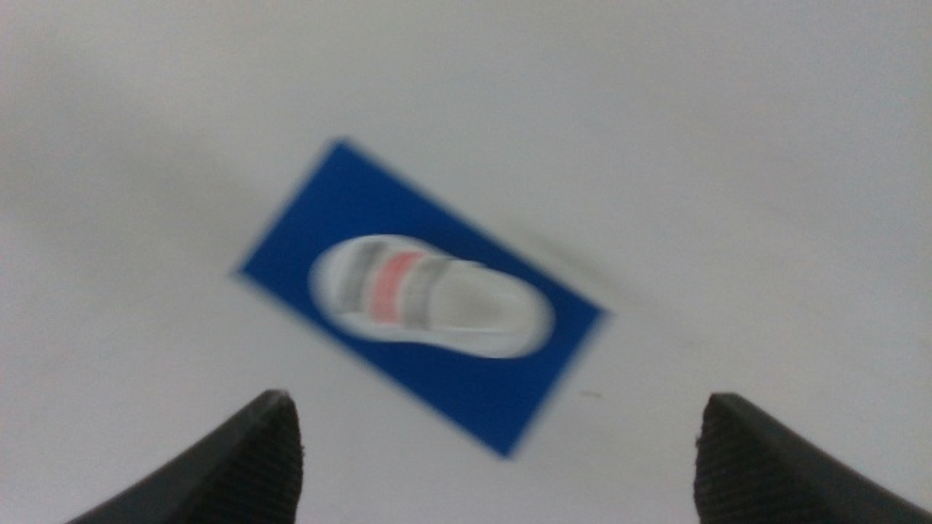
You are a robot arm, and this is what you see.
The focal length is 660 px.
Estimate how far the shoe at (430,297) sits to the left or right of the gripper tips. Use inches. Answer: Left: 1.1 in.
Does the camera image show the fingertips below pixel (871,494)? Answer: No.
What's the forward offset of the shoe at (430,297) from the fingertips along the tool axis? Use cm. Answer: 22.8 cm.
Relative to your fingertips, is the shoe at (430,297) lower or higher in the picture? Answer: Higher.
